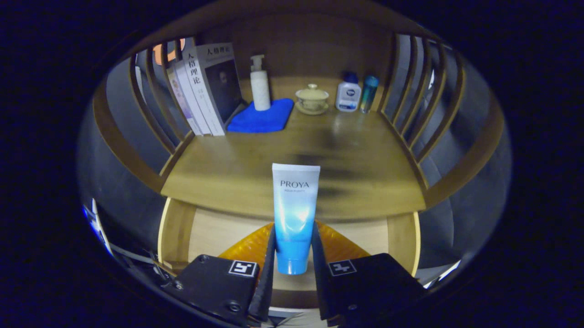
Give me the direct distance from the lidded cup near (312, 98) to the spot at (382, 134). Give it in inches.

7.6

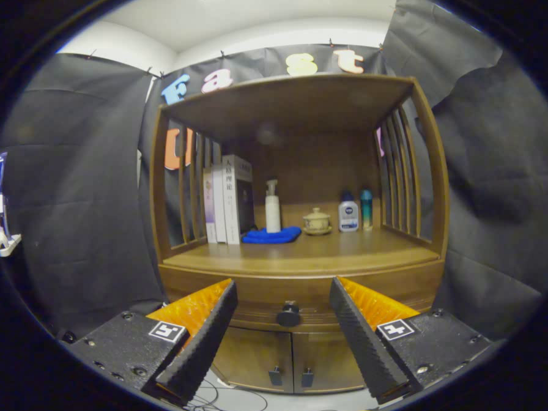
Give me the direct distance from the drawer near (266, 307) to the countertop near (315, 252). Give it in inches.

6.5

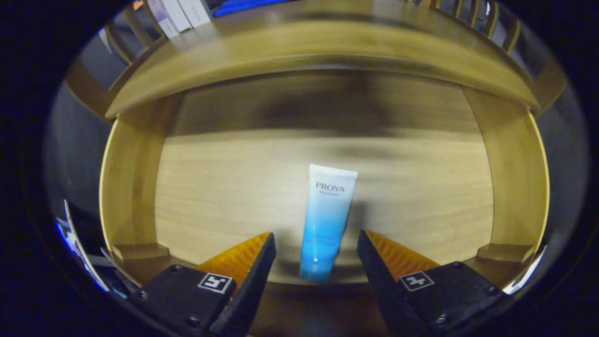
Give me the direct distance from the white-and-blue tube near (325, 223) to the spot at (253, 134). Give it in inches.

5.4

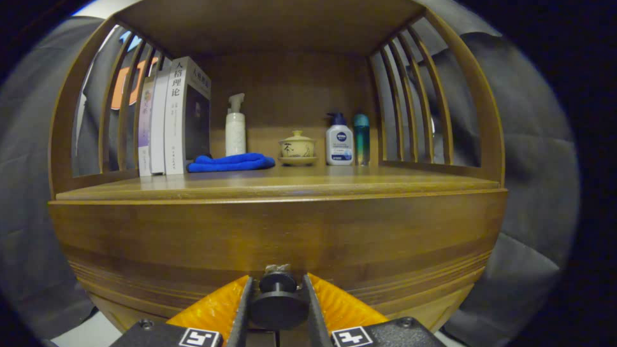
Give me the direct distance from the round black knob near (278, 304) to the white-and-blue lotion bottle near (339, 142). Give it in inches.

15.9

